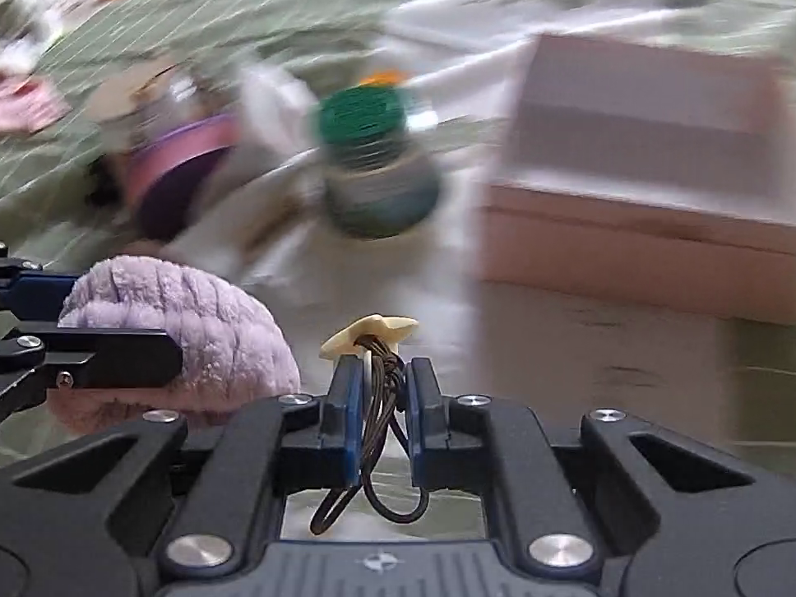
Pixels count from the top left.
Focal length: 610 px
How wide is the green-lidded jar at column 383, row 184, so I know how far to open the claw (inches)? 2.4 in.
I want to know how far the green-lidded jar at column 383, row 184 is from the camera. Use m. 0.346 m.
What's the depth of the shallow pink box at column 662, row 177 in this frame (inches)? 15.3 in.
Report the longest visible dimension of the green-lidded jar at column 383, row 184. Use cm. 9.3 cm.
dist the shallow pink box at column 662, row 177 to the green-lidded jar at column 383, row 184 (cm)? 19.6 cm.
